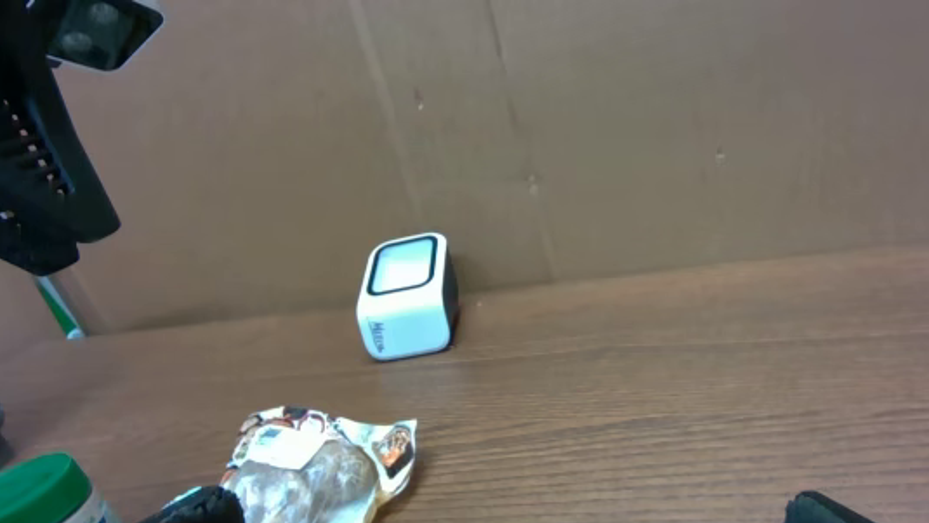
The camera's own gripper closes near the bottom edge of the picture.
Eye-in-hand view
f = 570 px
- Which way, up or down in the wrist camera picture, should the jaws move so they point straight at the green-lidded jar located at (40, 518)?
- Down
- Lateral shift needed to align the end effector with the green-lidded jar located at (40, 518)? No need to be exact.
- Left 281 mm
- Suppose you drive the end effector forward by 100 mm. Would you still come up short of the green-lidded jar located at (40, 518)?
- Yes
